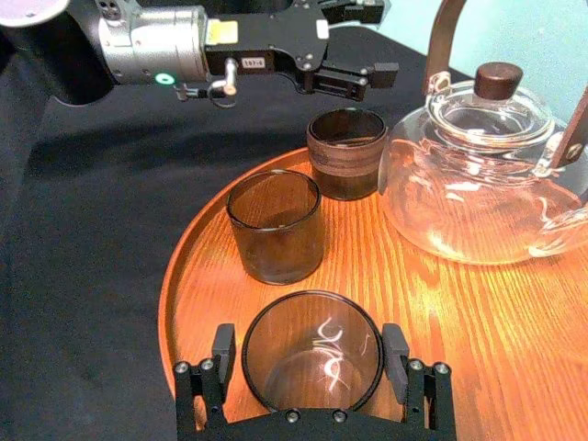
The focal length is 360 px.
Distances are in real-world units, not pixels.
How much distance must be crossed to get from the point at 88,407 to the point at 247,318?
4.33 inches

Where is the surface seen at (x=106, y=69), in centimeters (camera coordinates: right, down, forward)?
(-15.6, -12.9, 29.4)

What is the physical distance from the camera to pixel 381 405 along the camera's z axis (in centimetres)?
19.0

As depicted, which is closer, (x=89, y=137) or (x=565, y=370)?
(x=565, y=370)

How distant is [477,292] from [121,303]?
262 millimetres

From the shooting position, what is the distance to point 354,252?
288mm

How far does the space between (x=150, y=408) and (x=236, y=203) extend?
0.146 metres

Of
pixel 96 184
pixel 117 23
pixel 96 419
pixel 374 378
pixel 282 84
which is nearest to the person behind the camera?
pixel 374 378

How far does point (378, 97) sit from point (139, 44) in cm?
31.7

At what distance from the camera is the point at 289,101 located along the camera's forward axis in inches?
20.00

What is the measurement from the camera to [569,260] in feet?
0.848

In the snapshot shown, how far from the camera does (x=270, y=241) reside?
0.806ft

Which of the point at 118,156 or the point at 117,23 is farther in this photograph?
the point at 118,156

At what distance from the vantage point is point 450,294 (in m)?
0.250

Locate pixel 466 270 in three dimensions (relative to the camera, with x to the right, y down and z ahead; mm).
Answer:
(124, 33, 263)

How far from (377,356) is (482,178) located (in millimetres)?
136

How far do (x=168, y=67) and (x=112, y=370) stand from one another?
9.11 inches

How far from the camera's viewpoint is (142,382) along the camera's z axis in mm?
229

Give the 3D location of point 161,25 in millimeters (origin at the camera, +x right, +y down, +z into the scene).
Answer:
(-105, -157, 280)

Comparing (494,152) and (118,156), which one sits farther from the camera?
(118,156)

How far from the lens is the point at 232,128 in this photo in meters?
0.468

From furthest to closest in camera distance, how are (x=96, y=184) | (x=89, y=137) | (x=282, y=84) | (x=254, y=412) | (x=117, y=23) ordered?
(x=282, y=84) > (x=89, y=137) > (x=96, y=184) > (x=117, y=23) > (x=254, y=412)

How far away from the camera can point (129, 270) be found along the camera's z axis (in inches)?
11.91
